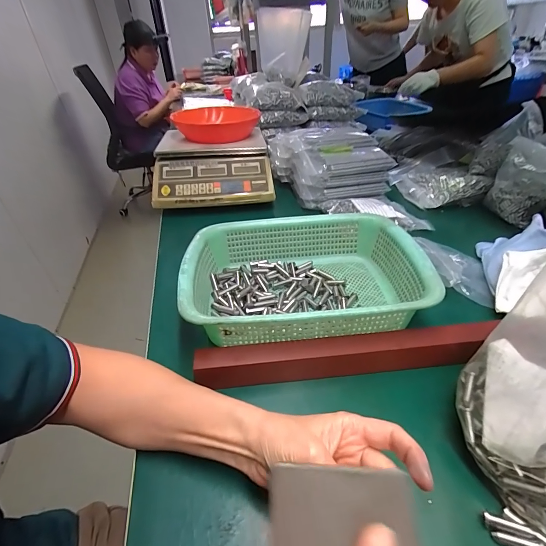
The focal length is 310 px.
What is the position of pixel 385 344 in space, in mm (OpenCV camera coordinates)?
(121, 76, 335)

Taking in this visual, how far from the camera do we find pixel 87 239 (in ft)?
5.947

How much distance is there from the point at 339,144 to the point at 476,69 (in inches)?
40.41

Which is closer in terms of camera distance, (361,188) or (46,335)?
(46,335)

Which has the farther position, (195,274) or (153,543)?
(195,274)

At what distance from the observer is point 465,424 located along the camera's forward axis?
0.876 ft

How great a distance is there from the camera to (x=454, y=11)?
3.906ft

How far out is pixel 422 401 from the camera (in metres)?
0.322

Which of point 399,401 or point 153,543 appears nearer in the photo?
point 153,543

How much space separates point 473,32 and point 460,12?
11.4cm

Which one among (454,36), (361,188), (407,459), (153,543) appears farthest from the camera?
(454,36)

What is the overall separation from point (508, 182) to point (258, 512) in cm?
67.9

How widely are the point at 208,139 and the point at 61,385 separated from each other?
579 millimetres

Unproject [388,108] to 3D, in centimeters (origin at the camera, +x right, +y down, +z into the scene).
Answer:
(46.4, -66.2, 125.5)

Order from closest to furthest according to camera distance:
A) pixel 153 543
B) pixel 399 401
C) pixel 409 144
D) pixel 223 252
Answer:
pixel 153 543 → pixel 399 401 → pixel 223 252 → pixel 409 144

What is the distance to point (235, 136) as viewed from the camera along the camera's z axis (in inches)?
28.20

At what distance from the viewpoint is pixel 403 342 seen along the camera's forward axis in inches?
13.21

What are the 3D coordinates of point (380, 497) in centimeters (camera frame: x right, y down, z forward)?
(5.1, 10.7, 14.9)

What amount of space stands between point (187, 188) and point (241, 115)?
27.5 cm

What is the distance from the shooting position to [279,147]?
0.733 meters

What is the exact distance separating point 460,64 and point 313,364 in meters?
1.451

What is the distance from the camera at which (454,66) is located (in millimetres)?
1220

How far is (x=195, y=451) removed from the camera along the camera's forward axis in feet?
0.853
